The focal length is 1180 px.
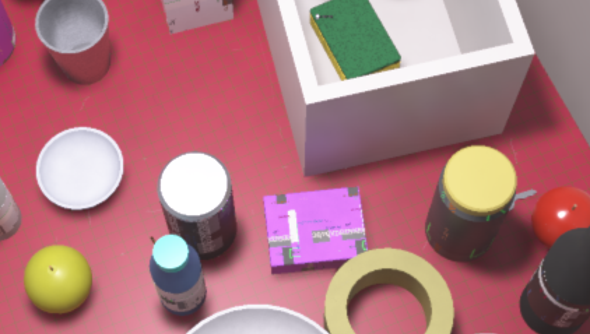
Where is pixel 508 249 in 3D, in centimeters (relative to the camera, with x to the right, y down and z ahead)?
(20.1, 7.8, 113.8)

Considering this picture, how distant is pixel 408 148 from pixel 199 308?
10.11 inches

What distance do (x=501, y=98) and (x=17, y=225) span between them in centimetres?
47.7

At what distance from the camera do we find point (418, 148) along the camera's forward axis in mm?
1168

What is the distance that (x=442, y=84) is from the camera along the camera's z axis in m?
1.039

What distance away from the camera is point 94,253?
1134 millimetres

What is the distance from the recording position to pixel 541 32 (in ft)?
6.712

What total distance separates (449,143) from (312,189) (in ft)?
0.467

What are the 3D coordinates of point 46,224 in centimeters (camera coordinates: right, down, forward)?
(-24.5, 5.7, 114.5)

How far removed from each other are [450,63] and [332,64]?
0.688ft

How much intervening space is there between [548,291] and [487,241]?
0.089 metres

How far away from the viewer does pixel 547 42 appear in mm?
2039

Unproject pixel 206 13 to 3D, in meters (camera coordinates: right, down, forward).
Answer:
(-0.091, -0.158, 1.205)

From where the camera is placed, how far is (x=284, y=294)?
1120mm

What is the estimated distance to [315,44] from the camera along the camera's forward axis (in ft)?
3.993

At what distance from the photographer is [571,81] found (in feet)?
6.589

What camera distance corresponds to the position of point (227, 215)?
1057 millimetres
